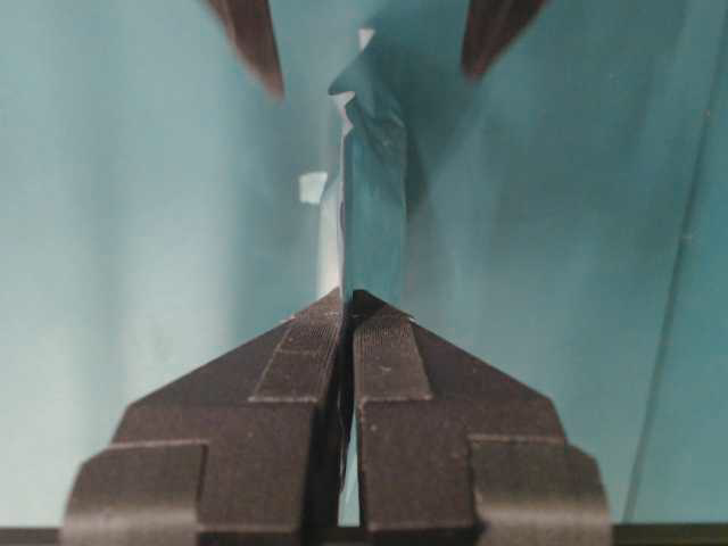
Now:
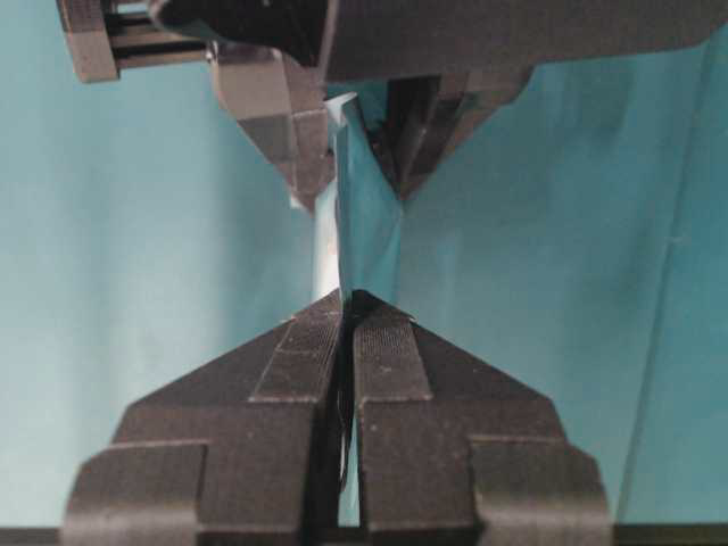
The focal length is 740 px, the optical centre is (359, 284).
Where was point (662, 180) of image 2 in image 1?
[673, 179]
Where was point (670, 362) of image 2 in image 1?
[680, 362]
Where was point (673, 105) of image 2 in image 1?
[685, 103]
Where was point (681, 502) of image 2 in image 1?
[690, 501]
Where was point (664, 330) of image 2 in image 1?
[674, 330]
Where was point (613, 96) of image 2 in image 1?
[624, 94]
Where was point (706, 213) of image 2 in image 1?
[718, 212]
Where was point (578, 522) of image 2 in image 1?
on the gripper
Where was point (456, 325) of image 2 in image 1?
[464, 325]
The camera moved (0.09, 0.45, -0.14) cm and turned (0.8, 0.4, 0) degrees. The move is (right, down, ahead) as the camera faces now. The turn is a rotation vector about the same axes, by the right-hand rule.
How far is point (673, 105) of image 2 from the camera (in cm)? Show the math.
Same point in image 1: (685, 103)
Lens distortion: small
With the camera's turn undone = (685, 103) rotated by (-0.8, -0.4, 0) degrees = (678, 114)
Parallax in y = 114 - 105 = 9 px, too small to triangulate
Depth by eye ≈ 29.1 cm
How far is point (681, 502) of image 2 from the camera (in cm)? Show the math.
Same point in image 1: (690, 501)
Lens distortion: small
With the camera's turn undone = (690, 501) rotated by (-0.8, -0.4, 0) degrees = (685, 512)
Parallax in y = 512 - 502 = 10 px
Pixels from centre = 512 - 284 = 228 px
Depth = (focal length · move down - pixels from centre · move ahead) / parallax = (740 · 0.45 - 228 · (-0.14)) / 10 = (333 - (-31.92)) / 10 = 364.92 / 10 = 36.5 cm
